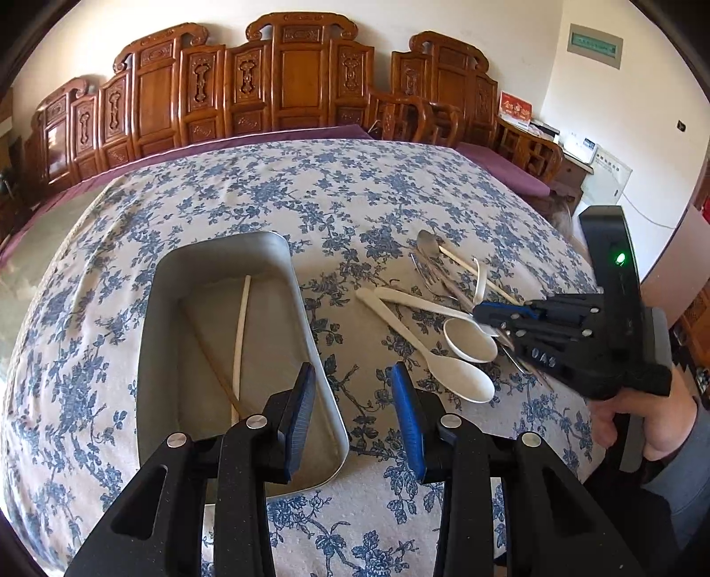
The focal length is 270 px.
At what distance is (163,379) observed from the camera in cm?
16.2

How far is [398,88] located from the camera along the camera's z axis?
106.2 cm

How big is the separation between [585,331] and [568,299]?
0.060 m

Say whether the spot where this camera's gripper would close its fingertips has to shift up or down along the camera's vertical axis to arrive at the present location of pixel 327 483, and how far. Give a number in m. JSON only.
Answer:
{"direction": "down", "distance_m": 0.085}

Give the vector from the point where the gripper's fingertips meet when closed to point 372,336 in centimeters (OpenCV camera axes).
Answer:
(1.6, -0.5, 10.7)

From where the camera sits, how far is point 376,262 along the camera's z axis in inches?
11.92

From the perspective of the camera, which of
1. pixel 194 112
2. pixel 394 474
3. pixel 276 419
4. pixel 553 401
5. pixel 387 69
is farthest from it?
pixel 387 69

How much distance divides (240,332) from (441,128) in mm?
1012

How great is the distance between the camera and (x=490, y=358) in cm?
21.0

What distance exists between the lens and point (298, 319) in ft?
0.778

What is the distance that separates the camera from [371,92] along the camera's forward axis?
1.016m

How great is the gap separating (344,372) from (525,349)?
138mm

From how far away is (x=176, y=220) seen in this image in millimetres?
323

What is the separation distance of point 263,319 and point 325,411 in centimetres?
9.9

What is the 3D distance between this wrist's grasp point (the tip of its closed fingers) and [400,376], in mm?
32

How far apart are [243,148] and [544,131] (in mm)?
1854

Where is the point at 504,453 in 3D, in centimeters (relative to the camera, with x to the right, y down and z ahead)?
(4.3, 4.4, 6.1)

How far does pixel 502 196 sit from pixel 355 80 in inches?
39.83

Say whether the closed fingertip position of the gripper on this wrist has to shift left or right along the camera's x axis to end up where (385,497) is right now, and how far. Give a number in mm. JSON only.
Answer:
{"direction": "right", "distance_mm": 21}

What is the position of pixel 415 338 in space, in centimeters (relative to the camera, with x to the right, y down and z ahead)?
(5.4, 3.2, 23.8)

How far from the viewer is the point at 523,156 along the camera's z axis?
3.651 feet

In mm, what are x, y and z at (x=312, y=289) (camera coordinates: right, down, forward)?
(-42, -12, 265)

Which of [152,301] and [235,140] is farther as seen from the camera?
[235,140]

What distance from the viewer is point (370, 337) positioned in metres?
0.236

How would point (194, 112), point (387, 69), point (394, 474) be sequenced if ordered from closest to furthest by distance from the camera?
point (394, 474) < point (194, 112) < point (387, 69)

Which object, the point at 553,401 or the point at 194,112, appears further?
the point at 194,112

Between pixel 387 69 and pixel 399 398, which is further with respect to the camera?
pixel 387 69
